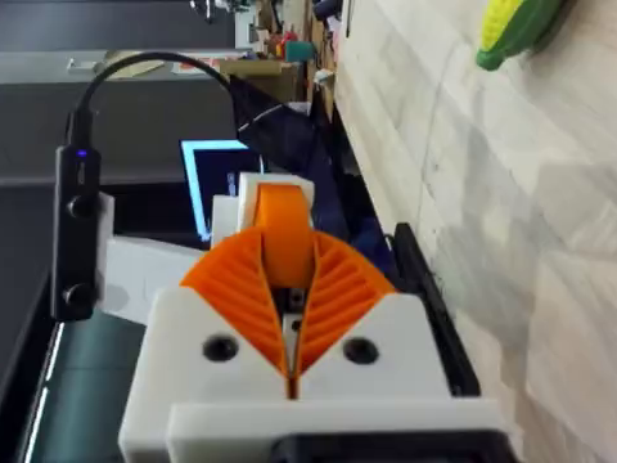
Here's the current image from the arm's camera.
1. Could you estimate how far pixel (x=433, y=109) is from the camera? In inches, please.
16.8 in.
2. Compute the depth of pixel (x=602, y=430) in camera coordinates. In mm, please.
247 mm.
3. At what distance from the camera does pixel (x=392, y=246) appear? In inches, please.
20.8 in.
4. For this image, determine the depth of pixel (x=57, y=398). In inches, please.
126.1 in.
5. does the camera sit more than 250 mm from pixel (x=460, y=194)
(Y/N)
Y.
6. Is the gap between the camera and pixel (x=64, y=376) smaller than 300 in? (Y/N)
Y.
